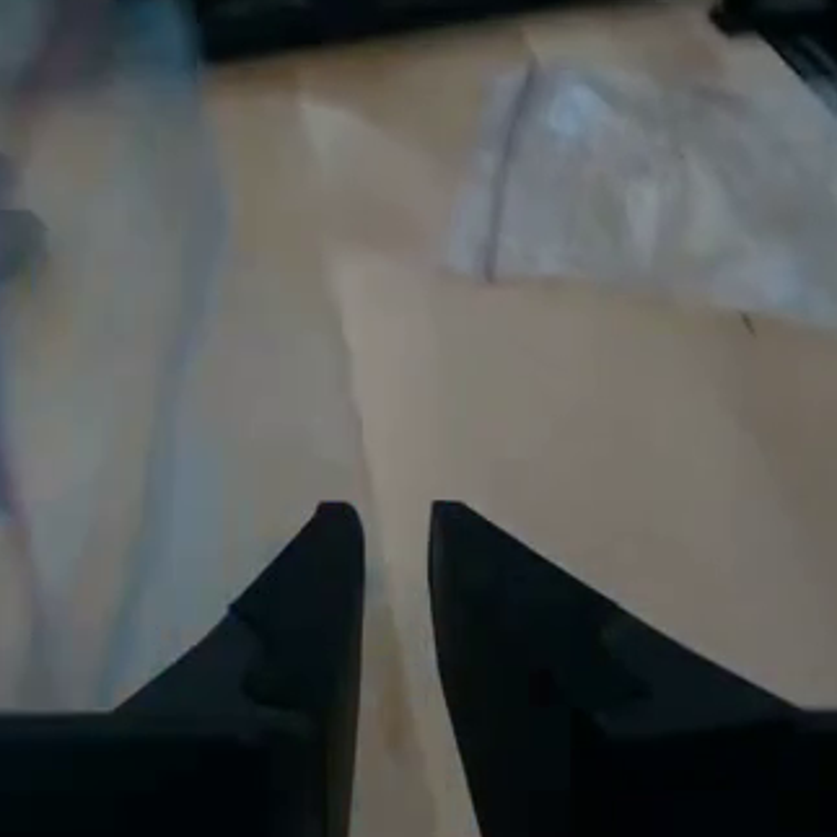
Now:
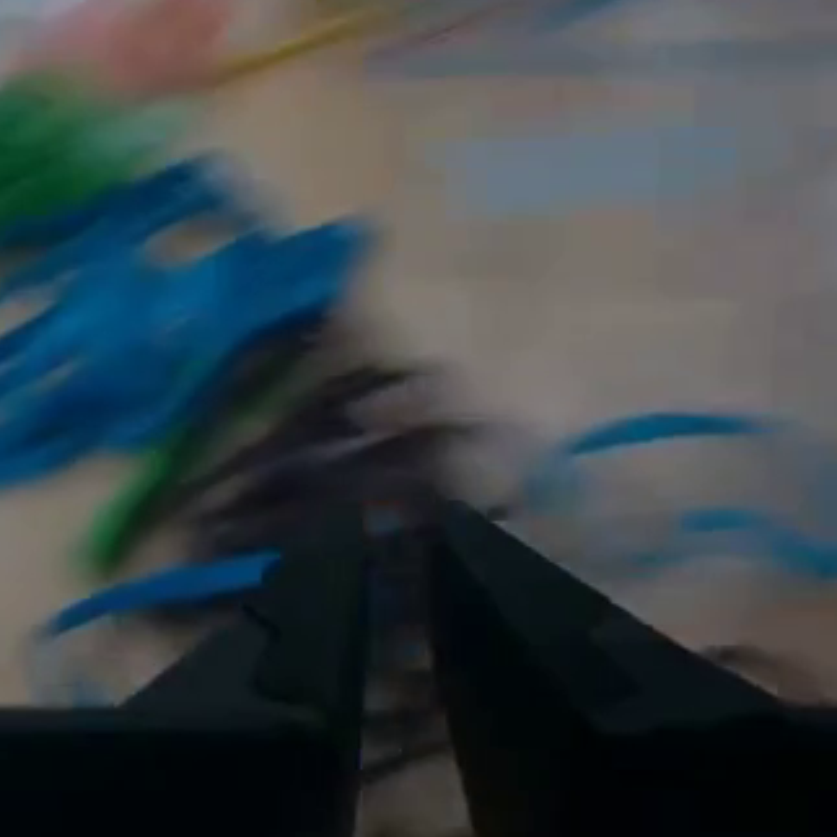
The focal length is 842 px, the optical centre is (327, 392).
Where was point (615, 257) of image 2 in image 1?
[186, 552]
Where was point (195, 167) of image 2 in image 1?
out of view
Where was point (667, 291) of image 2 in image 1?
[230, 577]
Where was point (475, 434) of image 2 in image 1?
hidden
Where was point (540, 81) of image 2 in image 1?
[111, 371]
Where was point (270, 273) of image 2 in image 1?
out of view
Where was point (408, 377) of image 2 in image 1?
hidden
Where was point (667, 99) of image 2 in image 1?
[218, 369]
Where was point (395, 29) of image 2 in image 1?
out of view
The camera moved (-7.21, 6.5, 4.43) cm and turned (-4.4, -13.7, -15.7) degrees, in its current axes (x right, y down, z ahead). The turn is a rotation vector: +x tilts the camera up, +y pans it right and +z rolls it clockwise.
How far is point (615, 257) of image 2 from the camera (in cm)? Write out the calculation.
In image 1: (186, 552)
Lens distortion: small
Without the rotation = (186, 552) rotated by (4.4, 13.7, 15.7) degrees = (358, 469)
Shift in x = 358 - 615 = -257 px
Pixels from centre = 358 - 327 = 31 px
Depth = (focal length × move right - pixels from centre × move ahead) / shift = (842 × (-7.21) - 31 × 4.43) / (-257) = (-6070.82 - 137.33) / (-257) = -6208.15 / (-257) = 24.2 cm
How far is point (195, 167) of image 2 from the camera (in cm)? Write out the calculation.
In image 1: out of view, so can't triangulate
Estimated depth ≈ 28.1 cm
